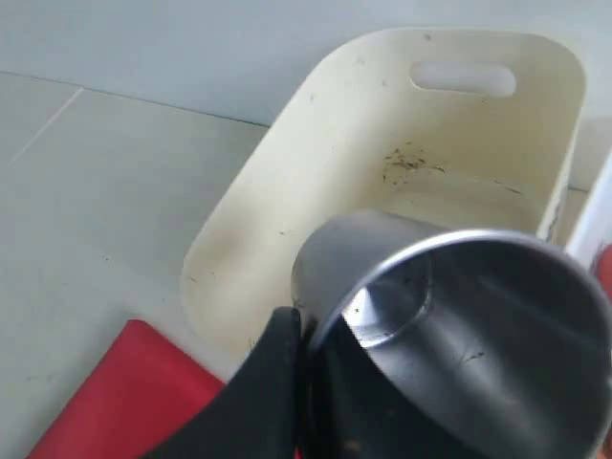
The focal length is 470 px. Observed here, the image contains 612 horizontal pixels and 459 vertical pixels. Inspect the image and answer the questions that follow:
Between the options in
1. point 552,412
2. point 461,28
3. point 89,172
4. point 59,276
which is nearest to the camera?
point 552,412

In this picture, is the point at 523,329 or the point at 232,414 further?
the point at 523,329

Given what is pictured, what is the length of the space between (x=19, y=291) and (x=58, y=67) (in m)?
0.395

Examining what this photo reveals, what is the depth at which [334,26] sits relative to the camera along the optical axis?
37.4cm

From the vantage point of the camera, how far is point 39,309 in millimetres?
519

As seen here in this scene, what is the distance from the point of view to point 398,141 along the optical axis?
0.415 metres

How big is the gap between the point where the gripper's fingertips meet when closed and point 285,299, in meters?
0.250

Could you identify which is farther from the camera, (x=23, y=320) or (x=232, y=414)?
(x=23, y=320)

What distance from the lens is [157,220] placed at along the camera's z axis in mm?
533

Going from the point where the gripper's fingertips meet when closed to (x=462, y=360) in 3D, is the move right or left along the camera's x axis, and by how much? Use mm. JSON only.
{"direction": "right", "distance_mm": 48}

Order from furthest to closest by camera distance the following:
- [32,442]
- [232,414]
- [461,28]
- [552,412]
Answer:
[32,442], [461,28], [552,412], [232,414]

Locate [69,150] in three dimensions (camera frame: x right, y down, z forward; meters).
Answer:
(-0.338, -0.087, 0.684)

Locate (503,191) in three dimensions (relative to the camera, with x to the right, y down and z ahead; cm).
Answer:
(16.4, -1.6, 38.9)

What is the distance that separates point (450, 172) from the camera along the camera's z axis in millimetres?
418

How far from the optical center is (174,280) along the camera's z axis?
47.3 centimetres

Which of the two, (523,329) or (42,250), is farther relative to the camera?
(42,250)

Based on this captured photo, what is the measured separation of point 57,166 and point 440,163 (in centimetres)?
53.1

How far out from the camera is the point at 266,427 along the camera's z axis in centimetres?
6.8

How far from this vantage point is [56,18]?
0.622 meters

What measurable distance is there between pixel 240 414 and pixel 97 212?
56.4 cm

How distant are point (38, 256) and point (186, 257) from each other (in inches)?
14.99

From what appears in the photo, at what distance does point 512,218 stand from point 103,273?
1.350 feet

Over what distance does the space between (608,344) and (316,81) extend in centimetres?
27.2

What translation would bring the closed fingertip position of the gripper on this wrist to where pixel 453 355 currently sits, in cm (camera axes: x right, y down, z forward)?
(4.6, 1.3, 3.2)

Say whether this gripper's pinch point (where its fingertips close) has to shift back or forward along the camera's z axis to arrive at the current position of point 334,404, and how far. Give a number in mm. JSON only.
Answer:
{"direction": "back", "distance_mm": 44}

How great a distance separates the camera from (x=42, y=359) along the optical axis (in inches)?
18.76

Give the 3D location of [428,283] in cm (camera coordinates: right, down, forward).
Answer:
(4.4, 2.6, 16.8)
